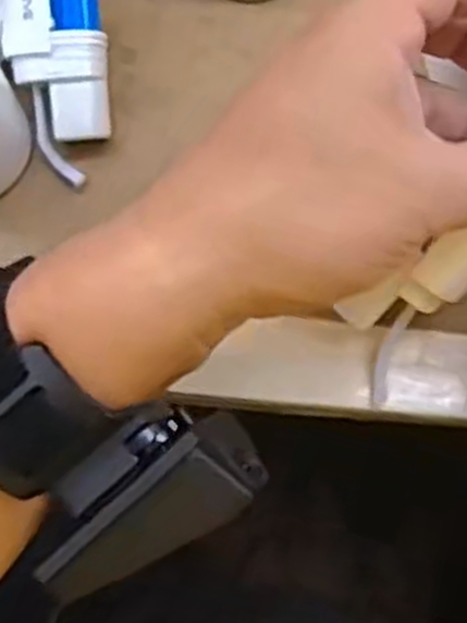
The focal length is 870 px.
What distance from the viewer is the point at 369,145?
0.226 meters

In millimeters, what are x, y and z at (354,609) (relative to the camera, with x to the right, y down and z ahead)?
(57, 137, 419)

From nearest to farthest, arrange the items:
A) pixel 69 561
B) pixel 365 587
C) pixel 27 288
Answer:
1. pixel 27 288
2. pixel 69 561
3. pixel 365 587

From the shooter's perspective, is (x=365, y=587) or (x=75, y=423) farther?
(x=365, y=587)

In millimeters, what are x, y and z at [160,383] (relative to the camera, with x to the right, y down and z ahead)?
(-21, 21, 265)

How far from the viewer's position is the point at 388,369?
0.336m

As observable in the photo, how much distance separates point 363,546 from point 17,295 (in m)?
0.239

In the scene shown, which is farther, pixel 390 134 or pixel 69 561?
pixel 69 561

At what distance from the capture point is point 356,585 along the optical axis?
420 millimetres

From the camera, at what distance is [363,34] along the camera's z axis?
0.233 meters

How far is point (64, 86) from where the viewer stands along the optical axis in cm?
35.2

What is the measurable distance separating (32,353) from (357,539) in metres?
0.230

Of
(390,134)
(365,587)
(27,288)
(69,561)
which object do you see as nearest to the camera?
(390,134)

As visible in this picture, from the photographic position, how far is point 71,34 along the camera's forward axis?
1.134 feet

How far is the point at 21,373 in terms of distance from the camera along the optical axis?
0.809 ft

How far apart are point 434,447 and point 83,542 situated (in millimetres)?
207

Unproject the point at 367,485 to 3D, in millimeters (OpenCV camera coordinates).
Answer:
(65, 82, 426)

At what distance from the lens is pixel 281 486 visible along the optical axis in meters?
0.426

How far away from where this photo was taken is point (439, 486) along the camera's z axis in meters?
0.426

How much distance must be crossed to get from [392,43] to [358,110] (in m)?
0.029

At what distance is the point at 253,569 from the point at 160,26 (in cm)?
25.1

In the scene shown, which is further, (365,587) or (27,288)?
(365,587)

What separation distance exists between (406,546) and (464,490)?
3.8 centimetres
